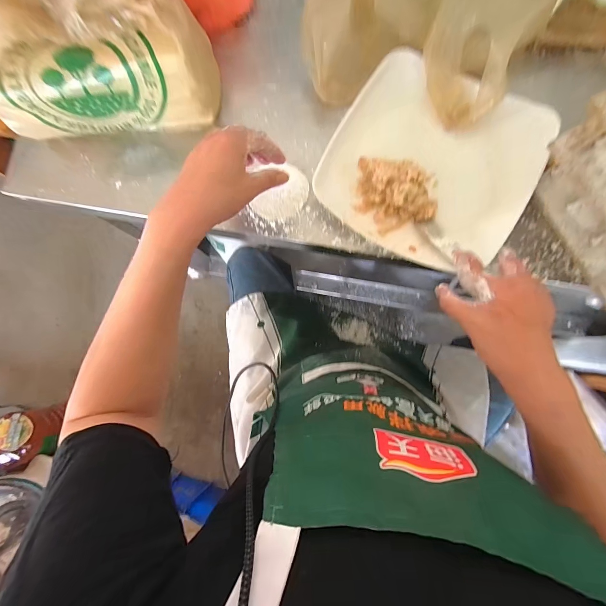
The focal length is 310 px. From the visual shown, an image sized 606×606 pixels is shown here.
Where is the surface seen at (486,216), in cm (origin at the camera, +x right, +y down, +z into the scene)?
(22.6, -10.6, 37.6)

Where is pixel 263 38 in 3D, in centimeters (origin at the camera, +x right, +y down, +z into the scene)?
(-5.4, -36.5, 42.3)

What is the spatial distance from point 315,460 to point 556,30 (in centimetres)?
58.5

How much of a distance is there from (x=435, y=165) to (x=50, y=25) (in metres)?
0.456

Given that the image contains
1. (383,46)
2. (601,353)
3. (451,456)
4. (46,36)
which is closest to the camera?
(451,456)

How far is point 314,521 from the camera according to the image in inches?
7.13

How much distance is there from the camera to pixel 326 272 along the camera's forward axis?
0.981 m

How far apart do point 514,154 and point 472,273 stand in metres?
0.189

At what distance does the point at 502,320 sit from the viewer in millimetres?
262

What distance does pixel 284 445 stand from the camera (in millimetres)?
241

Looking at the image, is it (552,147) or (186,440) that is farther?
(186,440)

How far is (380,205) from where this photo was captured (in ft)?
1.236

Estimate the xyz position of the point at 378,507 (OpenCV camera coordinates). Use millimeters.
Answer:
(46, 124, 186)

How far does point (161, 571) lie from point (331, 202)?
353 mm

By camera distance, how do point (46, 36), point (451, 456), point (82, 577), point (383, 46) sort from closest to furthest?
1. point (82, 577)
2. point (451, 456)
3. point (46, 36)
4. point (383, 46)

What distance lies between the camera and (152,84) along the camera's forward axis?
0.344 m

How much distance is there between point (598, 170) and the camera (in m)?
0.324

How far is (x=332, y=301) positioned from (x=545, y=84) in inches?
33.25

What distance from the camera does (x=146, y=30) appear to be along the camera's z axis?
322mm

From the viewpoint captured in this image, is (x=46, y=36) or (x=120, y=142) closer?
(x=46, y=36)

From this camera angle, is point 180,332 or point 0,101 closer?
point 0,101

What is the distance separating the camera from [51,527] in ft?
0.596

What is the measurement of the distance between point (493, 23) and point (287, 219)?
29.2 centimetres
